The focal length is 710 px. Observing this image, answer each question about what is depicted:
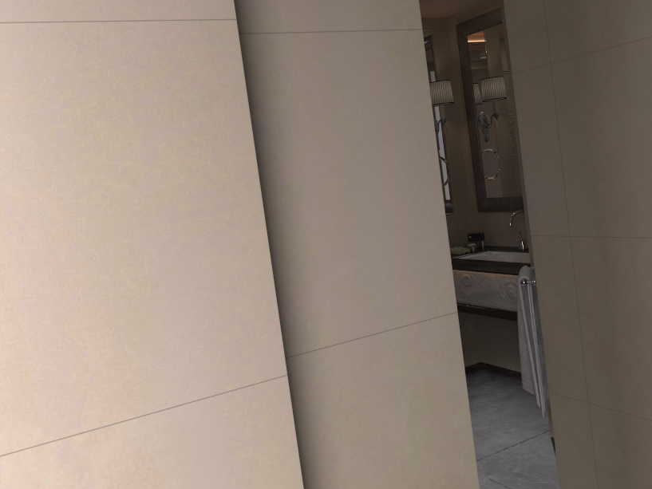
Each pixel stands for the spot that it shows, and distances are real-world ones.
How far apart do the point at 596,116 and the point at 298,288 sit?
1477 mm

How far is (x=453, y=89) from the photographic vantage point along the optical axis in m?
5.00

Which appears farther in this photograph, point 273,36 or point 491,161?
point 491,161

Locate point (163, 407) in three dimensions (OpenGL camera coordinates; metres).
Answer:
(-0.27, -0.27, -1.18)

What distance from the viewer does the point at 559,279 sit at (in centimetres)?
267

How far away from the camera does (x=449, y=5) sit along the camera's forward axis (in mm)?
4573

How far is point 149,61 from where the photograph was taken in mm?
1153

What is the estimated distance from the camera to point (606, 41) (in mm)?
2295

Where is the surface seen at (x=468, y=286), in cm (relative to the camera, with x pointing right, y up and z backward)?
(90, -27, -445)

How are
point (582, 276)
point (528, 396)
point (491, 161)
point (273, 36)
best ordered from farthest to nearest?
point (491, 161) > point (528, 396) > point (582, 276) > point (273, 36)

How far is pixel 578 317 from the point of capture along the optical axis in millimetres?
2619

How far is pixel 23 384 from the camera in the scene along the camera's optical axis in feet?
3.54

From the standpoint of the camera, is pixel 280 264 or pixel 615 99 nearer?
pixel 280 264

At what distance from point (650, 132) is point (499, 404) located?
244cm

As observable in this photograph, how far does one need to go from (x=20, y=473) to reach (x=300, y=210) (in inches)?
26.1

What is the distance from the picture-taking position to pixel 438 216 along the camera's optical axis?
5.14 ft

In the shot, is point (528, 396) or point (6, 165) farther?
point (528, 396)

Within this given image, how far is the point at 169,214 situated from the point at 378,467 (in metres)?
0.72

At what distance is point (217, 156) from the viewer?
3.97ft

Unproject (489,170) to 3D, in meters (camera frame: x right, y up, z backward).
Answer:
(1.12, 0.51, -4.82)

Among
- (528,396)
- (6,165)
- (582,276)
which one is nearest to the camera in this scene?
(6,165)

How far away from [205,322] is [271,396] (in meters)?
0.19

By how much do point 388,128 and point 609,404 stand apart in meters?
1.62
